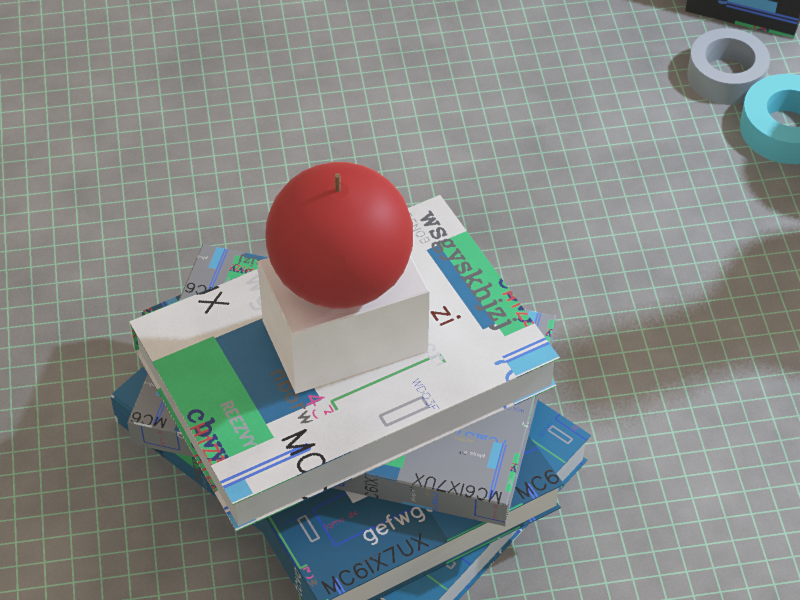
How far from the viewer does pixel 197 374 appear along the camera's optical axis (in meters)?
0.917

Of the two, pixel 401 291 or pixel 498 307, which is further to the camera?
pixel 498 307

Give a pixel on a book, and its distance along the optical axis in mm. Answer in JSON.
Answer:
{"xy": [350, 416], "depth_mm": 902}

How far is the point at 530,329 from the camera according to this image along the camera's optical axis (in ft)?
3.069

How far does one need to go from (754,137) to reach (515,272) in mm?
181

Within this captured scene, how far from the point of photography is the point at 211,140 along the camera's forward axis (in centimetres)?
114.4

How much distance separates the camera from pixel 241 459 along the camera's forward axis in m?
0.886

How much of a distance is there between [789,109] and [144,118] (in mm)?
408

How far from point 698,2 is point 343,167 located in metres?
0.438

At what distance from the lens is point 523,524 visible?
0.944 meters

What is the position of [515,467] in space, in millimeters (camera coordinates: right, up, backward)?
(58, -83, -914)

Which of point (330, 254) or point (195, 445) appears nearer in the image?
point (330, 254)

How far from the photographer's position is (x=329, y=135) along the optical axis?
114.7cm

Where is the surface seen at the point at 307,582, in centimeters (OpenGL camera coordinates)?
(-4.5, -13.8, -89.7)

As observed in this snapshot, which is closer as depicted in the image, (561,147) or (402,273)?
(402,273)

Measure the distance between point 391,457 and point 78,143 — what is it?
0.347m

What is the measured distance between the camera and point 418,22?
1.210 m

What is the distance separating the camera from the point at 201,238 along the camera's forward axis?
43.11 inches
